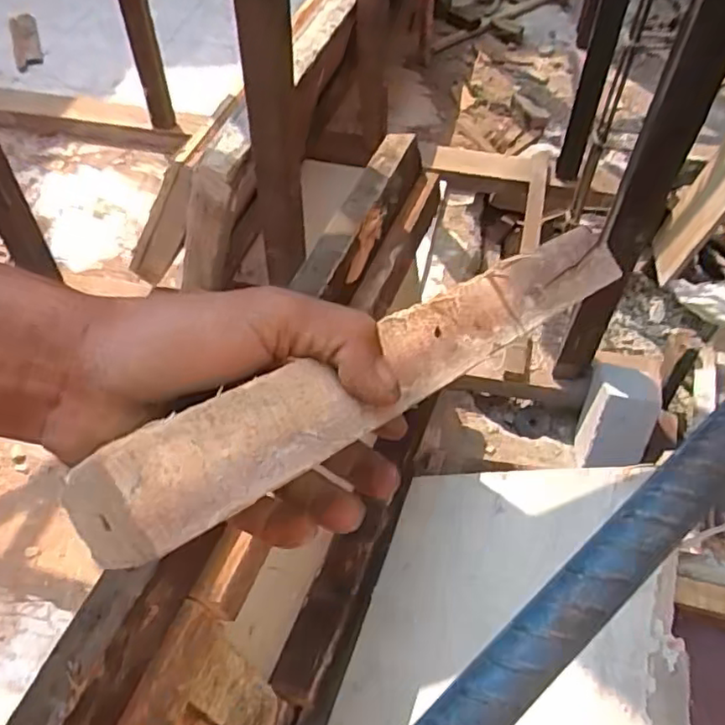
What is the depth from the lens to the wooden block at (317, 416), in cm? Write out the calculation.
Opposite edges: (79, 532), (601, 233)
Real size parallel to the image plane ≈ 26.9 cm
Size in the image = sqrt((601 - 79)^2 + (532 - 233)^2) = 602 px
Focal length ≈ 630 px
Distance from the camera = focal length * real size / size in the image = 630 * 26.9 / 602 = 28.2 cm
